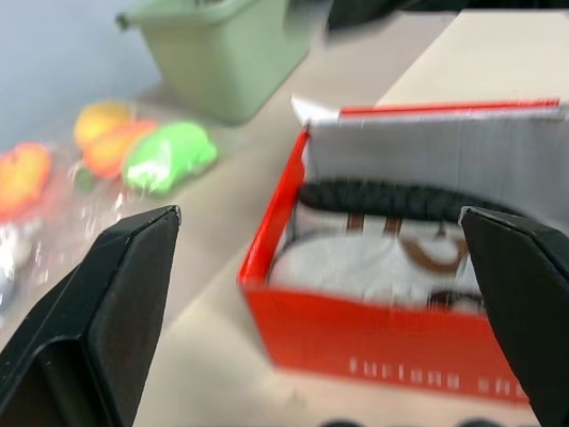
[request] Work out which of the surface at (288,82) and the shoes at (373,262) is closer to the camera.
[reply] From the camera's viewpoint, the closer of the surface at (288,82) and the shoes at (373,262) is the shoes at (373,262).
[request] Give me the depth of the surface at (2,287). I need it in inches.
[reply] In camera coordinates, the surface at (2,287) has a depth of 12.9 inches.
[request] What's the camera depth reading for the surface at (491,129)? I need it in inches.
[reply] The surface at (491,129) has a depth from the camera of 10.0 inches.
